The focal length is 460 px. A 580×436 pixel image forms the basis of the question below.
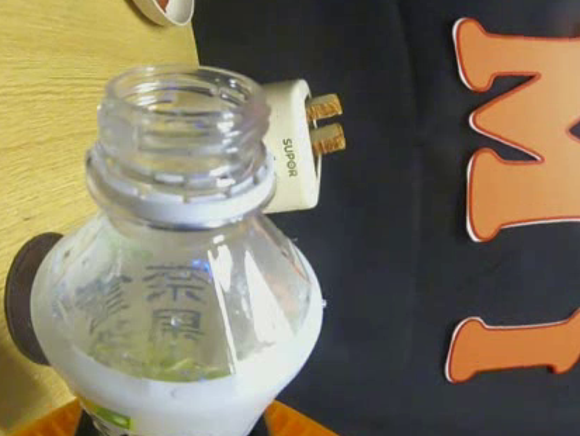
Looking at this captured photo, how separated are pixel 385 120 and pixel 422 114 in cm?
5.6

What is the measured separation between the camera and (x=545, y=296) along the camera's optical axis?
2.256ft

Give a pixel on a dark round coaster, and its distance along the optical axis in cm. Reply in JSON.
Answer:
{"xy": [18, 300], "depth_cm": 24.7}

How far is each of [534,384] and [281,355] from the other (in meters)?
0.885

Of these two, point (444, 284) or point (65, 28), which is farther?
point (444, 284)

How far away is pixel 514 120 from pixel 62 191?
60.9 cm

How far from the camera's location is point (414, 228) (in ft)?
2.240

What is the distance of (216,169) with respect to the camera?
69 millimetres

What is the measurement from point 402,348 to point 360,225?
257mm

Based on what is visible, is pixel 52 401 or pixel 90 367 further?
pixel 52 401

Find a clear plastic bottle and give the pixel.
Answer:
(180,293)

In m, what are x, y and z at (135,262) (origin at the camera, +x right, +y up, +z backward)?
(-0.026, -0.009, -0.075)

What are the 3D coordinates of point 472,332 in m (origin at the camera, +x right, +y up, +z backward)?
(0.319, -0.216, -0.719)

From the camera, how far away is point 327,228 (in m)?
0.701

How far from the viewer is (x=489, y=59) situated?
596 millimetres

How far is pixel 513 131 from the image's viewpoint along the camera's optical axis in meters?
0.620

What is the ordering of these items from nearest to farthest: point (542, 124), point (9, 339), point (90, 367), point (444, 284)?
point (90, 367), point (9, 339), point (542, 124), point (444, 284)

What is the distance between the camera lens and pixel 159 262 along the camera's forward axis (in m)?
0.075

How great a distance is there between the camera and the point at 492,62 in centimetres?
59.7
